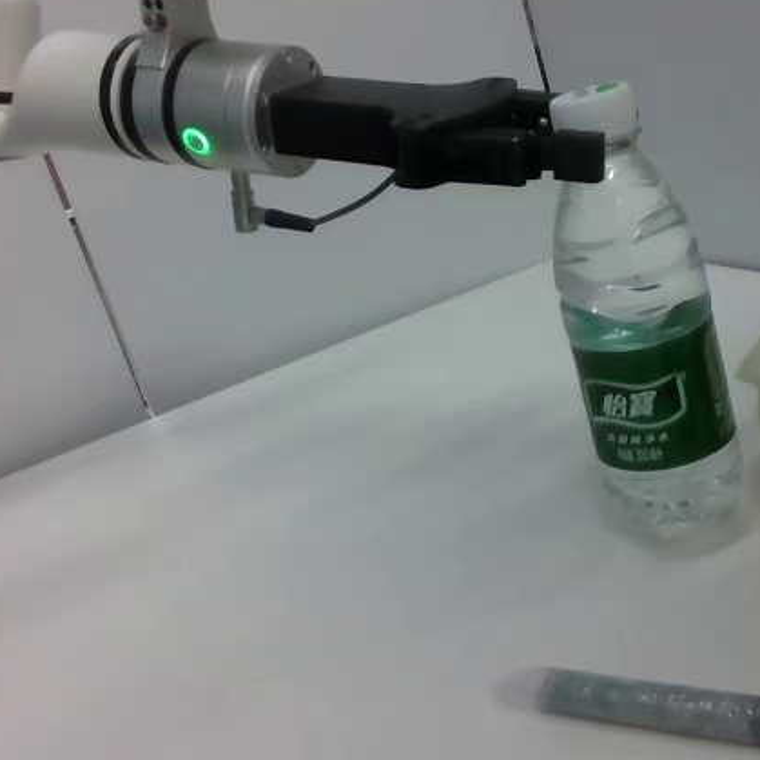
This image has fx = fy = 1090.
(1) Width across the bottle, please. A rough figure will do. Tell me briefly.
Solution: 6 cm
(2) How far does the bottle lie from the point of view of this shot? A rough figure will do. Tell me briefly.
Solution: 43 cm.
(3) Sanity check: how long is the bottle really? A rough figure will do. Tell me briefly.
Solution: 19 cm or so.
